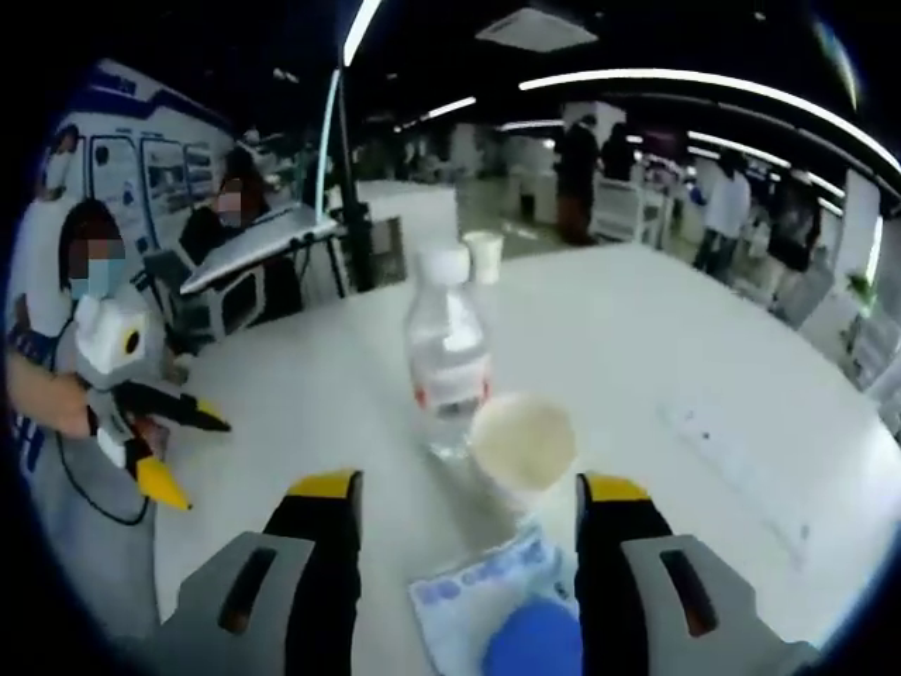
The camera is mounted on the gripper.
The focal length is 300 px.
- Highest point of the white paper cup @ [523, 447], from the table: 7.9cm
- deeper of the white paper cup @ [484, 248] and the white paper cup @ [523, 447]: the white paper cup @ [484, 248]
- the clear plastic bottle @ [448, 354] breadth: 5.0cm
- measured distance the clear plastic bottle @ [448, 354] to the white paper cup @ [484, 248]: 35.9cm
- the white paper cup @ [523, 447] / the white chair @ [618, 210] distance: 258.7cm
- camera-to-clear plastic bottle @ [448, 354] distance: 17.5cm
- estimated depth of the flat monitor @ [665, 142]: 199.5cm
